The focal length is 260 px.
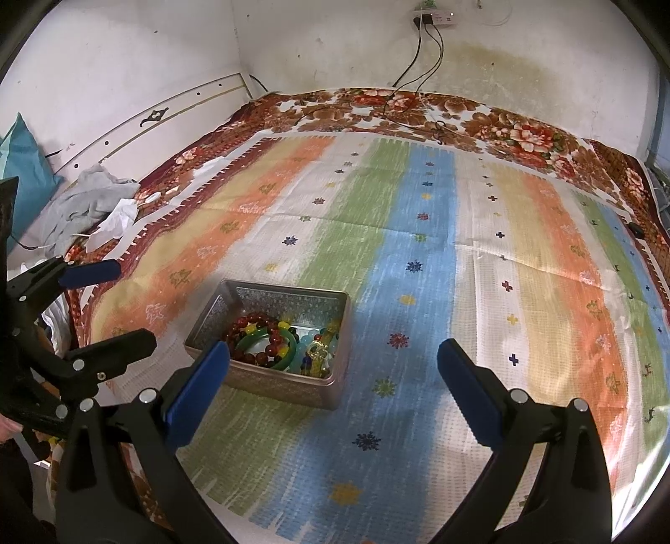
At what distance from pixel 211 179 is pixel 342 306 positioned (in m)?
0.57

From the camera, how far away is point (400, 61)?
80.0cm

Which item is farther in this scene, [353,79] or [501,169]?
[353,79]

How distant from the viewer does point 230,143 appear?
2.548 ft

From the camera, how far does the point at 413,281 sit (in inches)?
12.95

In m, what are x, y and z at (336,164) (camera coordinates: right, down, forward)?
(0.003, -0.253, 0.577)

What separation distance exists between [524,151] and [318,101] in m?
0.86

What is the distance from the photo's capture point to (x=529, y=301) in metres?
0.28

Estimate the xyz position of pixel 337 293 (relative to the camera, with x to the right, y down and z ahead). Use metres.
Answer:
(0.002, 0.021, 0.240)

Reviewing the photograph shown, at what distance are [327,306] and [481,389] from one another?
0.632ft

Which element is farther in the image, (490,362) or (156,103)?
(156,103)

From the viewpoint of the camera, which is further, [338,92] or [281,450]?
[338,92]

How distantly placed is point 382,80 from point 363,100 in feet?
0.52

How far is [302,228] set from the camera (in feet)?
1.38

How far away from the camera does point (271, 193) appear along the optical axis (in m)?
0.51

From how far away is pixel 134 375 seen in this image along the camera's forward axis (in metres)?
0.22

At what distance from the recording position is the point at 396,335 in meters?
0.27
